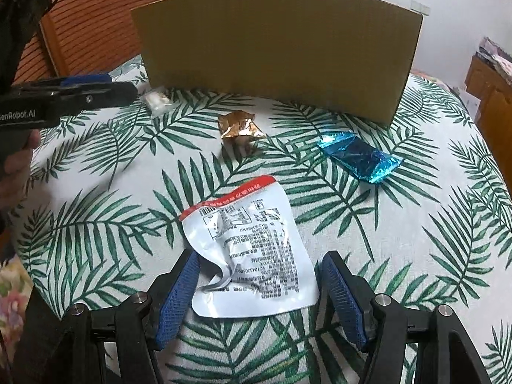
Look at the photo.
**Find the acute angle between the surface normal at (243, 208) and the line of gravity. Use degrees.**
17

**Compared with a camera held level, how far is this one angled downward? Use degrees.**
52

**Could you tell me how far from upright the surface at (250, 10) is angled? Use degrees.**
3

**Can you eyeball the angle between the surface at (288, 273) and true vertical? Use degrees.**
57

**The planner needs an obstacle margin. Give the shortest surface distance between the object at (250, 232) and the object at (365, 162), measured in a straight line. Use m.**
0.06

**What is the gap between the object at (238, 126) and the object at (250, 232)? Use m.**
0.04

